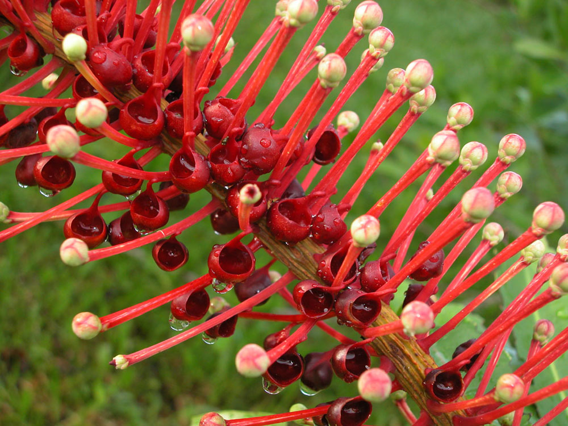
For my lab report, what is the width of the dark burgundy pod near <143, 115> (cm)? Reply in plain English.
About 1.0 centimetres, judging by the image.
